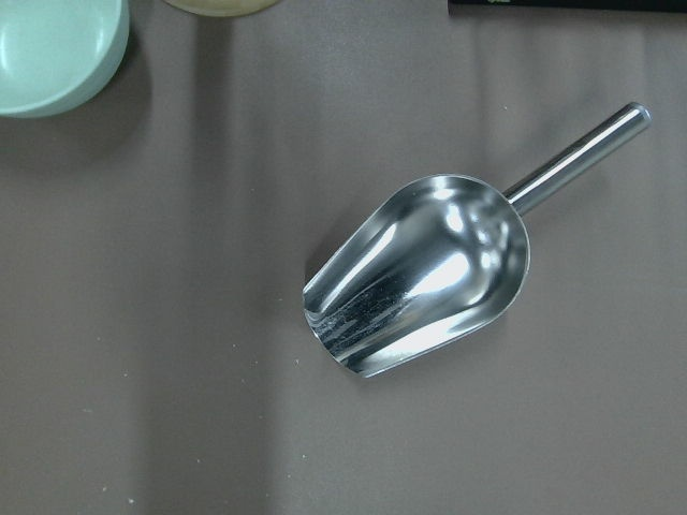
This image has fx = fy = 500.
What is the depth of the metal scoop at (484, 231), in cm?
29.9
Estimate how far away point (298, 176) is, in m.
0.339
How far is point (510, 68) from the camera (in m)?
0.344
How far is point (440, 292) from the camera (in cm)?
31.6
